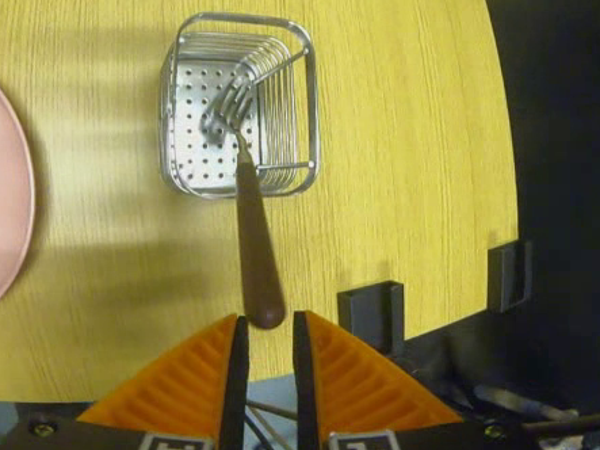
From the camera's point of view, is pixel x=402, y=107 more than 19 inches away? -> no
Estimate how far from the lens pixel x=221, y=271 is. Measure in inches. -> Approximately 12.3 inches.
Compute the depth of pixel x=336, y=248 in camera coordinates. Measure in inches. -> I'd estimate 13.7 inches.
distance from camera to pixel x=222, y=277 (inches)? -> I'd estimate 12.4 inches.
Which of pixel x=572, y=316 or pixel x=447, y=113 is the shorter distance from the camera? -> Pixel x=447, y=113 is closer to the camera.
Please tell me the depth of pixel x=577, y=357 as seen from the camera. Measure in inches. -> Pixel x=577, y=357 sits about 28.5 inches away.
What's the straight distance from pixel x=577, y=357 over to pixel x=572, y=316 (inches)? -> Looks like 4.2 inches.
